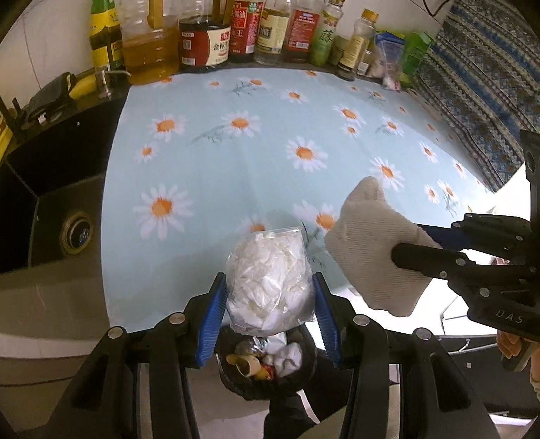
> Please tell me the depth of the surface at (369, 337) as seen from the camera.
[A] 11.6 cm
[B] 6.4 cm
B
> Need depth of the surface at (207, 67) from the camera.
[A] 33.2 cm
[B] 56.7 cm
A
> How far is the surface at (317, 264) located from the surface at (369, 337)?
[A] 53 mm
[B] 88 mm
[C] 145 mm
C
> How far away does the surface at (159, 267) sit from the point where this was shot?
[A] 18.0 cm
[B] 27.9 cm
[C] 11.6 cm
A
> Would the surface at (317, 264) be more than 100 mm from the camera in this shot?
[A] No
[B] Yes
B
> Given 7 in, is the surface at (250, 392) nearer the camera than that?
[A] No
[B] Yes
A
